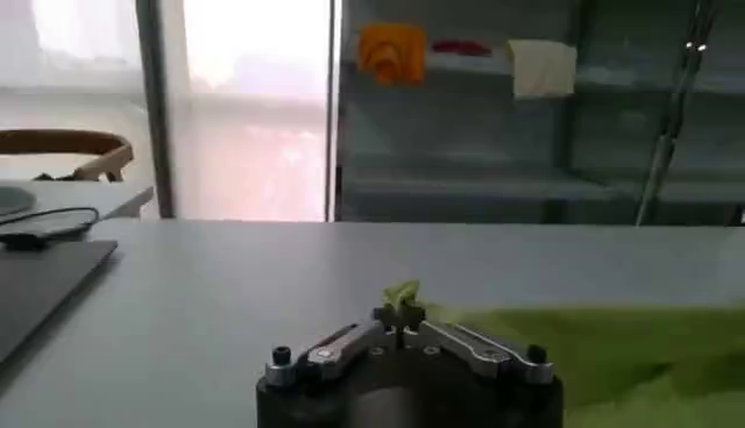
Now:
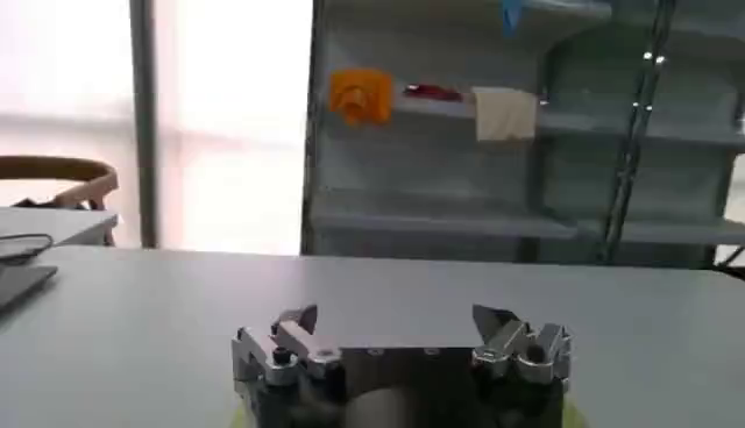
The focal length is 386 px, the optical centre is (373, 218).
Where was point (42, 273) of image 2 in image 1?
[105, 248]
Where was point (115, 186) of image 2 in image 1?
[131, 158]
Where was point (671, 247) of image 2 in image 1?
[700, 206]
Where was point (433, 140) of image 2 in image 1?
[459, 100]
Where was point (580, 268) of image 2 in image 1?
[646, 229]
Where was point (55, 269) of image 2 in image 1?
[115, 243]
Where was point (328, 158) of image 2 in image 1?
[351, 122]
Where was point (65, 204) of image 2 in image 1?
[85, 177]
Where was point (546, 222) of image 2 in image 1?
[580, 184]
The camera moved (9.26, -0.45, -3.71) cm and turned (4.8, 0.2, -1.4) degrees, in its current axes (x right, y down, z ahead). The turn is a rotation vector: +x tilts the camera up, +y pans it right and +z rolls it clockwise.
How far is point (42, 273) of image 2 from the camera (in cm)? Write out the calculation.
Match in image 1: (105, 248)
Lens distortion: small
Corrected for the turn = (105, 248) rotated by (-4.8, -0.2, 1.4) degrees = (99, 274)
Disparity in x = 99 - 42 = 57 px
Pixels from centre = 99 - 373 = -274 px
Depth = (focal length × move right - pixels from centre × move ahead) / disparity = (386 × 9.26 - (-274) × (-3.71)) / 57 = (3574.36 - 1016.54) / 57 = 2557.82 / 57 = 44.9 cm
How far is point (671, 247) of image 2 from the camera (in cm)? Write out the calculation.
Match in image 1: (700, 206)
Lens distortion: small
Corrected for the turn = (700, 206) rotated by (-4.8, -0.2, 1.4) degrees = (698, 246)
Disparity in x = 698 - 671 = 27 px
Pixels from centre = 698 - 373 = 325 px
Depth = (focal length × move right - pixels from centre × move ahead) / disparity = (386 × 9.26 - 325 × (-3.71)) / 27 = (3574.36 - (-1205.75)) / 27 = 4780.11 / 27 = 177.0 cm
